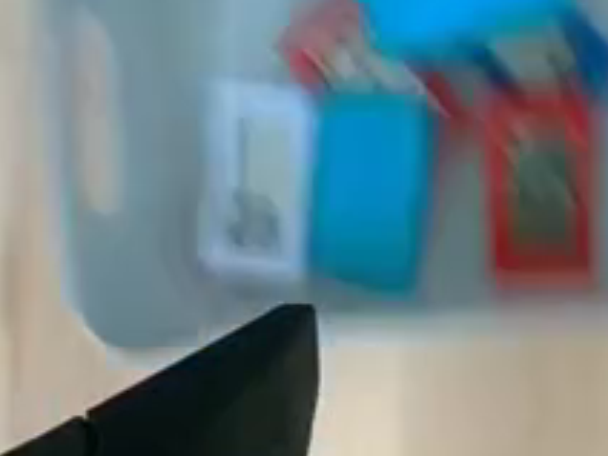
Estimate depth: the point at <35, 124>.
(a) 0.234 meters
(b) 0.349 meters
(b) 0.349 meters
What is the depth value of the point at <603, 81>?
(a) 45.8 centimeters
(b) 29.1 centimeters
(b) 29.1 centimeters
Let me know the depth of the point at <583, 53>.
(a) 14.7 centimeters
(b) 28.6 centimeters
(b) 28.6 centimeters
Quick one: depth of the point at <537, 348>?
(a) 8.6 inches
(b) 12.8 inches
(b) 12.8 inches
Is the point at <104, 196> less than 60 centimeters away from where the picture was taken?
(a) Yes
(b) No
(a) Yes
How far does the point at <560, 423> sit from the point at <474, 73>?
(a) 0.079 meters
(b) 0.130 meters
(b) 0.130 meters
